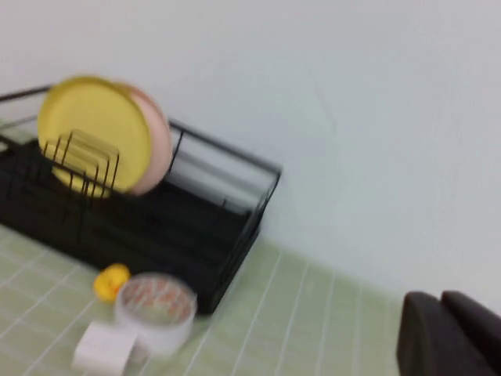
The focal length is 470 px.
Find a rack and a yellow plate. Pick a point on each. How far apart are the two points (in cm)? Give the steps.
Rack: pixel (192, 230), depth ≈ 68.1 cm
Yellow plate: pixel (88, 107), depth ≈ 71.3 cm
Offset in the image plane ≈ 24.3 cm
Depth offset = 71.3 - 68.1 = 3.2 cm
Distance = √(offset in the image plane² + depth offset²) = √(24.3² + 3.2²) = 24.5 cm
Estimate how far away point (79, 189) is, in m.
0.663
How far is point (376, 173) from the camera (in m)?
0.676
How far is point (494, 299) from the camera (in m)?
0.689
